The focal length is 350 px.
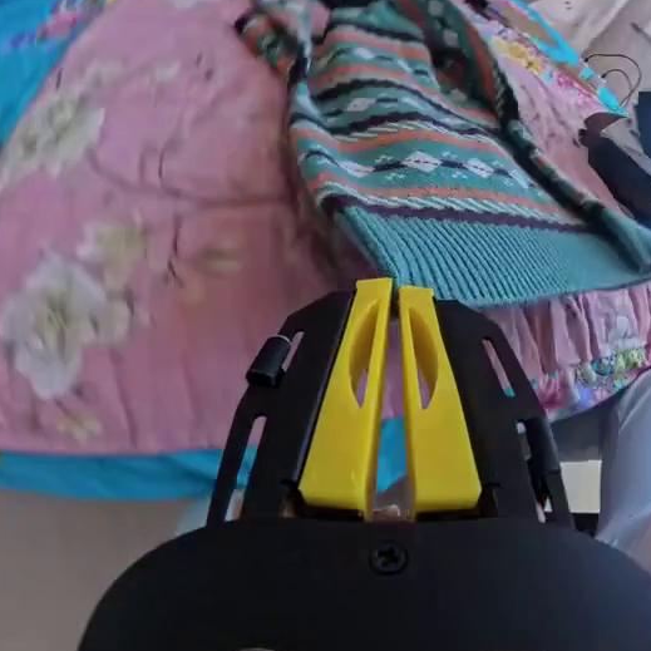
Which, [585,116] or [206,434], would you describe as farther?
[585,116]

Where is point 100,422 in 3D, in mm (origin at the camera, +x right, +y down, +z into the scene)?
(-195, 85, 273)

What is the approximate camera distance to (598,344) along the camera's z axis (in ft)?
1.432

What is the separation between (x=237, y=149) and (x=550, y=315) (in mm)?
458

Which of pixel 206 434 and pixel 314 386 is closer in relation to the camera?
pixel 314 386

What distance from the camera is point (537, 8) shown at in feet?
3.965

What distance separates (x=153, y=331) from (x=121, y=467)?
0.130 m

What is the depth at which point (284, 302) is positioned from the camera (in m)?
0.337

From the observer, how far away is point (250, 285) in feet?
1.097

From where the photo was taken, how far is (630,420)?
469 mm

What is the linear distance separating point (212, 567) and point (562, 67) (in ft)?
5.444

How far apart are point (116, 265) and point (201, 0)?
62.3cm

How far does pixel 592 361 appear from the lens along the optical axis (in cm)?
43.5

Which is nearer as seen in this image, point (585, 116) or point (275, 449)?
point (275, 449)

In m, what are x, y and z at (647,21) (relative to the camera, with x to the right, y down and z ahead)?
(1.765, -1.733, 0.934)

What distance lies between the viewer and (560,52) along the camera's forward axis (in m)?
1.035

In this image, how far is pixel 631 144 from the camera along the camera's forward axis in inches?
21.71

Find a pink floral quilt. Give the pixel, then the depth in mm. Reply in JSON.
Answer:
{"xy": [136, 193], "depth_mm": 330}
